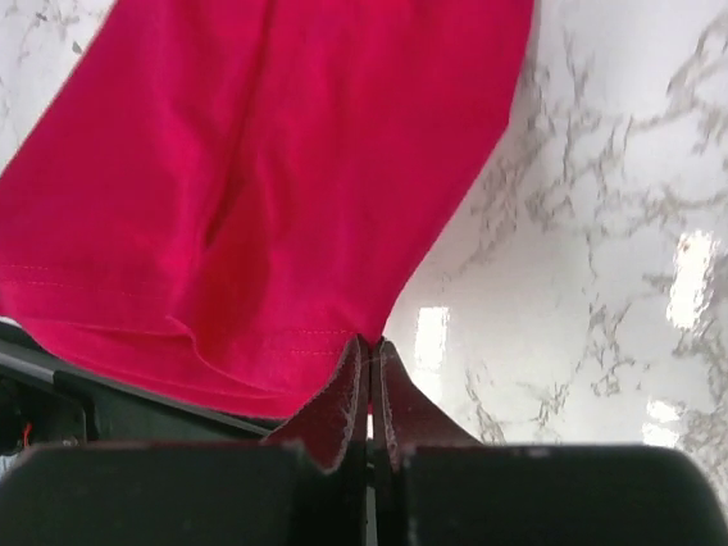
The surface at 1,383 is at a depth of 16.6 in.
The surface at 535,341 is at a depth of 9.3 in.
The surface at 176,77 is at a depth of 9.3 in.
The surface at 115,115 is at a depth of 9.2 in.
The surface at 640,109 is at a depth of 8.0 in.
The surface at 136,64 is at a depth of 9.2 in.
